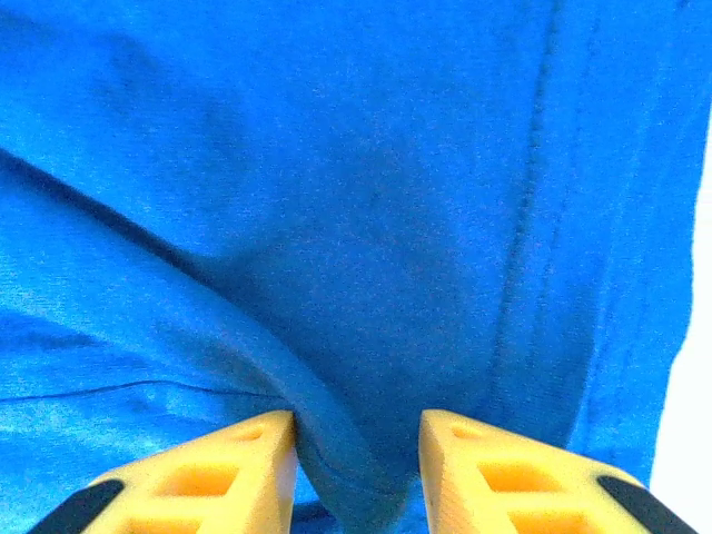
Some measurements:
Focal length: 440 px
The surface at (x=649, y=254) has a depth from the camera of 9.1 centimetres.
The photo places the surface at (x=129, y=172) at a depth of 8.0 centimetres.
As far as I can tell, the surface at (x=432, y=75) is 7.9 centimetres from the camera.
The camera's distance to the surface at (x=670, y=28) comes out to 7.6 centimetres.
